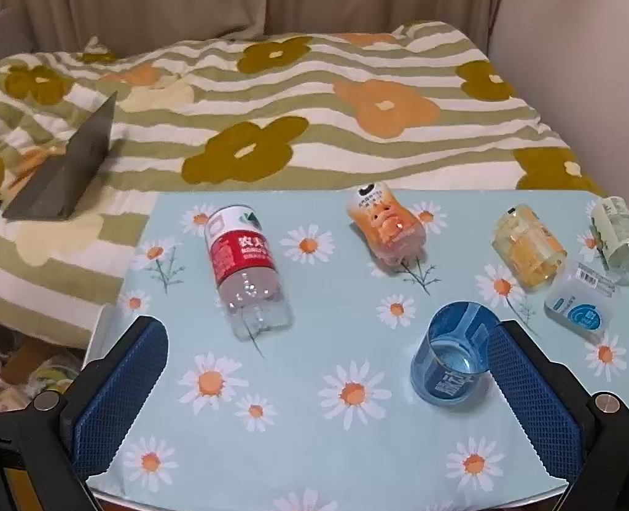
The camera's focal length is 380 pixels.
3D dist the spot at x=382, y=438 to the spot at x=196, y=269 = 10.6 in
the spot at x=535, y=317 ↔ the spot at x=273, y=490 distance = 12.6 in
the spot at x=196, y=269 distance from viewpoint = 16.6 in
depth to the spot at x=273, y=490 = 10.9 in
